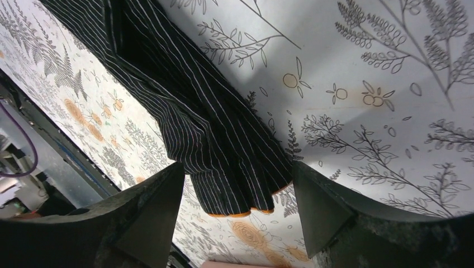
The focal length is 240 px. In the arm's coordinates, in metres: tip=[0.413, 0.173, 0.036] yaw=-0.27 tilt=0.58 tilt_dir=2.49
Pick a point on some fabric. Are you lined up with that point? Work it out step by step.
Fabric: at (218, 138)
Spot straight below the gripper: (241, 162)
Gap right in the picture ≈ -0.019 m
Gap up in the picture ≈ 0.011 m
Picture right, in the arm's axes = (cos(yaw), sin(yaw)) = (cos(-0.27), sin(-0.27)) = (0.964, -0.267)
Picture up, in the arm's axes = (-sin(yaw), cos(yaw)) = (0.267, 0.964)
Move = gap right * picture right + gap up * picture up = -0.019 * (0.964, -0.267) + 0.011 * (0.267, 0.964) = (-0.015, 0.016) m
Goal = tip + move = (0.413, 0.173) + (-0.015, 0.016) = (0.398, 0.189) m
Distance to move = sqrt((-0.015)^2 + 0.016^2) = 0.022 m
Lined up (within 0.02 m)? 0.022 >= 0.02, so no
